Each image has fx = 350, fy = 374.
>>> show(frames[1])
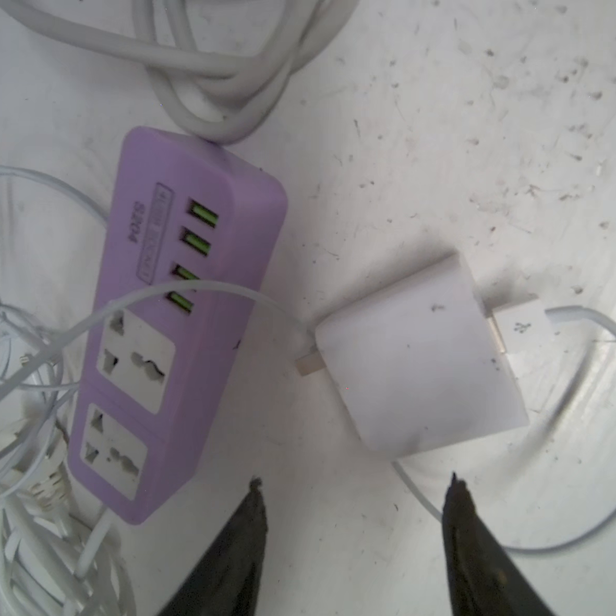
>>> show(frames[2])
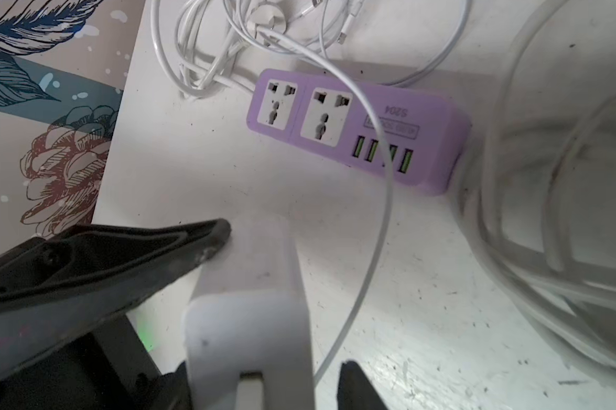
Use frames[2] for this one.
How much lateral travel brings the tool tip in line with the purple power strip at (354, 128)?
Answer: 5.7 cm right
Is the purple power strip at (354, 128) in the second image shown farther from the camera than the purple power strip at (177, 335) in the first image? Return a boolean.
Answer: true
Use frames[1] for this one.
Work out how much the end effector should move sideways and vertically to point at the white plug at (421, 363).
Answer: 2.2 cm right and 2.6 cm up
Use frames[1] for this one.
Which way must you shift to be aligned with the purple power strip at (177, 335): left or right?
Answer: left
